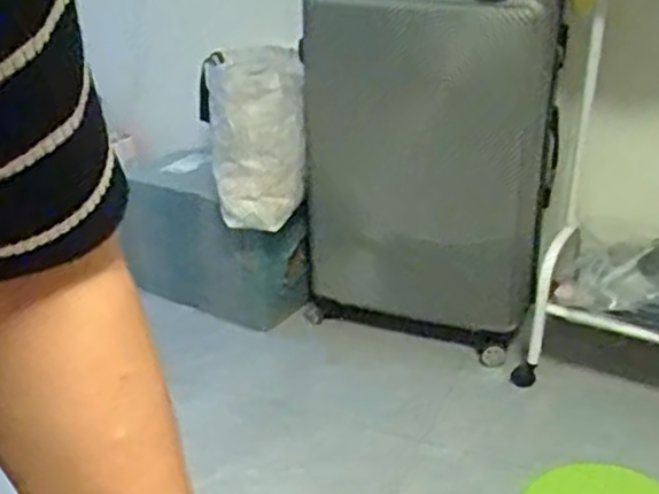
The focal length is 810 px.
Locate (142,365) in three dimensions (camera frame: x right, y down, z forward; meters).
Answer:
(-0.086, 0.055, 0.378)

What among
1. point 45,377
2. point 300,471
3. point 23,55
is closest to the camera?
point 23,55

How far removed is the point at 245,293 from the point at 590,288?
77.2 cm

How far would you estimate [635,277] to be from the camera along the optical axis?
1.54 metres

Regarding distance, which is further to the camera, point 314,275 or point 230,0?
point 314,275

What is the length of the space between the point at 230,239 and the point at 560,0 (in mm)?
874

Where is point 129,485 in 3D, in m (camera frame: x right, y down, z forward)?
(-0.091, 0.108, 0.372)

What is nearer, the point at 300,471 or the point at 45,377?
the point at 45,377

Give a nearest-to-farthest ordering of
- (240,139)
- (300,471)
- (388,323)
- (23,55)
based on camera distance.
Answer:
(23,55) < (300,471) < (240,139) < (388,323)

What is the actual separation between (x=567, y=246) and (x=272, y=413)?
29.41 inches

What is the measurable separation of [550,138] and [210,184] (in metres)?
0.75

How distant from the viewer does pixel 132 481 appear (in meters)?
0.37

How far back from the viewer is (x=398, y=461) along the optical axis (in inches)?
58.48

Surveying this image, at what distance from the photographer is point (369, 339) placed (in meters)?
1.82

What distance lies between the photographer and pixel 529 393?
1669 millimetres

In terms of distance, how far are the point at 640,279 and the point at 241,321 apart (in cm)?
88.4

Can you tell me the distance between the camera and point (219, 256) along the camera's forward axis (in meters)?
1.89

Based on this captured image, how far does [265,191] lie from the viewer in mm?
1636

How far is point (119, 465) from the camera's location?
371mm

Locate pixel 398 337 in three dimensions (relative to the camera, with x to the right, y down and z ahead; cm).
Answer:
(15.4, 20.0, 179.9)

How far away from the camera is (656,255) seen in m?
1.55

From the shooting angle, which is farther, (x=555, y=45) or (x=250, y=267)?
(x=250, y=267)

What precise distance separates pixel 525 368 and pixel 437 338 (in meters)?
0.21
